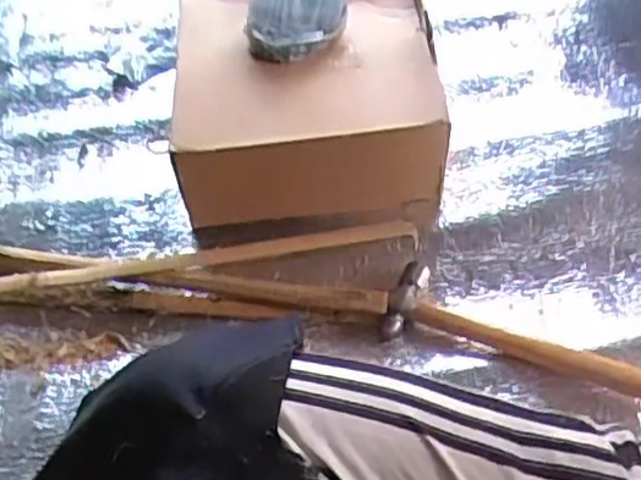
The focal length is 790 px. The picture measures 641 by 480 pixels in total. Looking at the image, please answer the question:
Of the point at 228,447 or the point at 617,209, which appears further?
the point at 617,209

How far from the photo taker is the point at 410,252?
74.6 centimetres

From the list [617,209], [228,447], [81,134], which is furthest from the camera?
[81,134]

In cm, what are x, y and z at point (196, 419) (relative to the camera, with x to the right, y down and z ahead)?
(-7.8, 11.3, 49.8)

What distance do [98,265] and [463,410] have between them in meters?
0.380

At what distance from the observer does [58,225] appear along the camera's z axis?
30.55 inches

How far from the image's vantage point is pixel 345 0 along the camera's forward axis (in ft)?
2.555

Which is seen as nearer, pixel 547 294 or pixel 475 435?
pixel 475 435

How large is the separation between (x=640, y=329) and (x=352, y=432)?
1.063 feet

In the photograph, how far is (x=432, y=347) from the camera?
2.250 feet

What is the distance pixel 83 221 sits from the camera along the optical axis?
77.6 centimetres

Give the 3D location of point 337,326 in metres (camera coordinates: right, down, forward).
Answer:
(0.015, 0.077, 0.697)

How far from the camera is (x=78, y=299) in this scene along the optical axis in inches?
28.36

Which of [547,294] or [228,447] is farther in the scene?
[547,294]

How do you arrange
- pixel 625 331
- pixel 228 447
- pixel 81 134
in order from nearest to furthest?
pixel 228 447 → pixel 625 331 → pixel 81 134

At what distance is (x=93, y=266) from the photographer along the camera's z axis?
2.392 feet

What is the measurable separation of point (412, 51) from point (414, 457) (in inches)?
16.55

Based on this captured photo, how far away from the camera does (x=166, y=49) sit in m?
0.891

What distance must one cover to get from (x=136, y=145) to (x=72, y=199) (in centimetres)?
8.7

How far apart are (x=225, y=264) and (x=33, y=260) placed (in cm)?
18.5

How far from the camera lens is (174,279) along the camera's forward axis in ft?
2.361

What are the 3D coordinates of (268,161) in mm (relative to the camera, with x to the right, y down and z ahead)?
(-48, -72, 721)

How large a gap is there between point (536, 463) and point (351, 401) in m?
0.118
